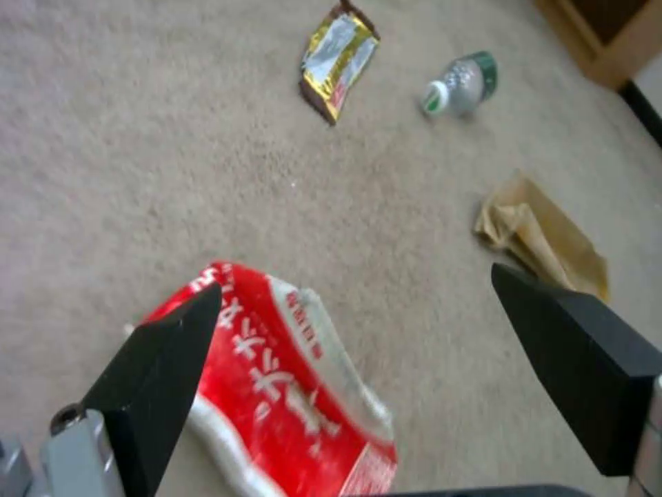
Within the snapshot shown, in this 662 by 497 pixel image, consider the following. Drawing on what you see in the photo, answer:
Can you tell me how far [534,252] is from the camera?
0.397m

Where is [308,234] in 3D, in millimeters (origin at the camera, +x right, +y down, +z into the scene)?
(-18, -6, 282)

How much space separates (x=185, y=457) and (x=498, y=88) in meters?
0.719

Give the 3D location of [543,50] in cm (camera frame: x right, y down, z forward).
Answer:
(63.9, -43.7, 100.9)

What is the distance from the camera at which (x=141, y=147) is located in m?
0.242

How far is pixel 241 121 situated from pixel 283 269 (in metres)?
0.114

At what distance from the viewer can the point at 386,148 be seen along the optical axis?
39.0 cm

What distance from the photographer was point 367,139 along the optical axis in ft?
1.246

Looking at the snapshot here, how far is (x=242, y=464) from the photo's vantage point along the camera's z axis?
0.180m

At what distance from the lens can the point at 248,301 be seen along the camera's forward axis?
20.3 centimetres

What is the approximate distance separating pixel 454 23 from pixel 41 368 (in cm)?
78.4

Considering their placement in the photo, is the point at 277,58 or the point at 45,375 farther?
the point at 277,58

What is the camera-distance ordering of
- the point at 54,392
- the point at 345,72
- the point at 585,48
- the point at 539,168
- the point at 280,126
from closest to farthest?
the point at 54,392 → the point at 280,126 → the point at 345,72 → the point at 539,168 → the point at 585,48

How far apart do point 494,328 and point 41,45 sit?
424 mm

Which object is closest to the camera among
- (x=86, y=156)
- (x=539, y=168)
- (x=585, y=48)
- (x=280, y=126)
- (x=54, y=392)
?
(x=54, y=392)

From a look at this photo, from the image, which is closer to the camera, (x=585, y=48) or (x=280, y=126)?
(x=280, y=126)

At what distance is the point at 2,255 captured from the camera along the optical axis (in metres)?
0.178

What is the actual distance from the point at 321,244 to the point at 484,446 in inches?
7.16

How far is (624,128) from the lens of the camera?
108.5 cm

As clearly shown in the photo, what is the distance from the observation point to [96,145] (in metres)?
0.227

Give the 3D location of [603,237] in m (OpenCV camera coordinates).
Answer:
(0.492, -0.010, 0.606)

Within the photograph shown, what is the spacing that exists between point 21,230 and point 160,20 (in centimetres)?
18.9

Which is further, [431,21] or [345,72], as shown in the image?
[431,21]
